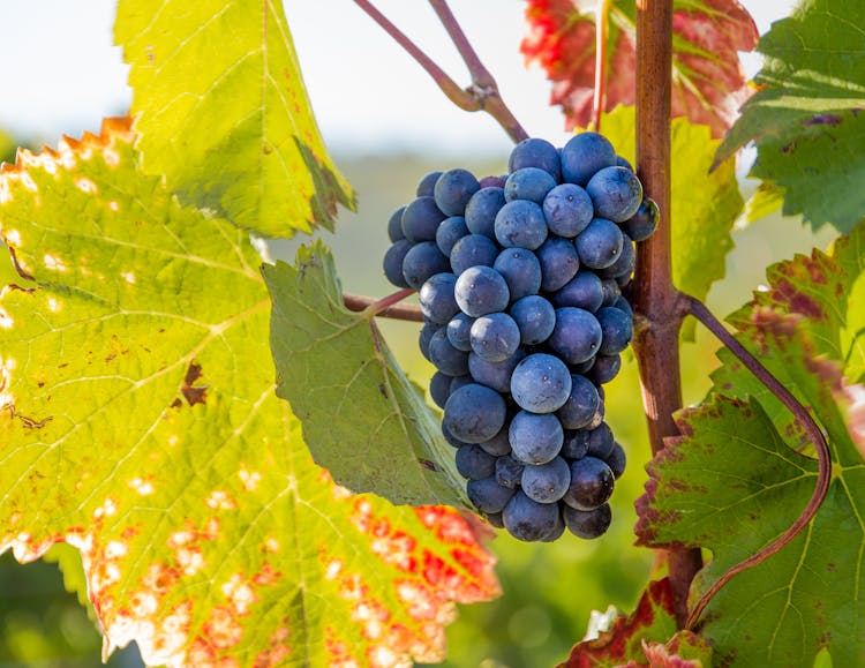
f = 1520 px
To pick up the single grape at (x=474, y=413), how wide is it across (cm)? About 1.4 cm, judging by the image.
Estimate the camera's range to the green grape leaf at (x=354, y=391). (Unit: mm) Somewhere near 409 mm.
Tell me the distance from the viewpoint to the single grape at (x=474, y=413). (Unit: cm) It's about 37.1 cm away.
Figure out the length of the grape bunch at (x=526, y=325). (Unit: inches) Looks like 3.9 in.
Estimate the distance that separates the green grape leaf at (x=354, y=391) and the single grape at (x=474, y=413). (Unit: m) roughly 0.049 m
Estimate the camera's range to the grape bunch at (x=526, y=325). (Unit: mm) About 368 mm from the camera.
